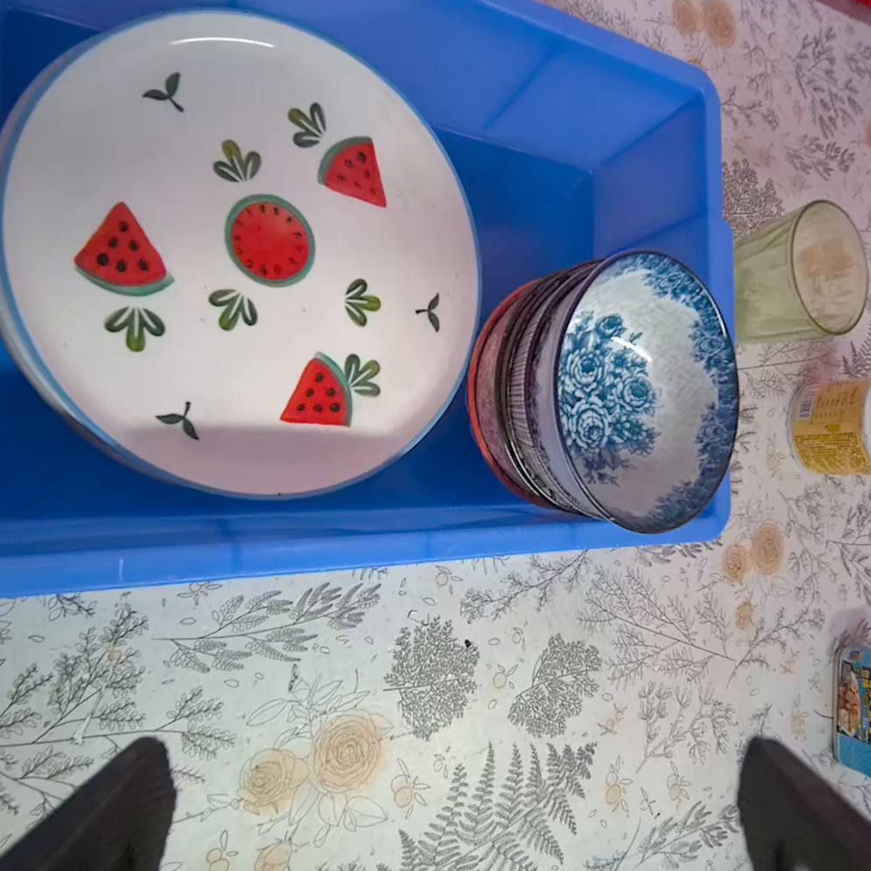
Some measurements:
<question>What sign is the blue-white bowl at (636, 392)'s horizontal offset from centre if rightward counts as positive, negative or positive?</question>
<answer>Positive.</answer>
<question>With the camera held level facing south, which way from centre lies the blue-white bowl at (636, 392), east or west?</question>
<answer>West.</answer>
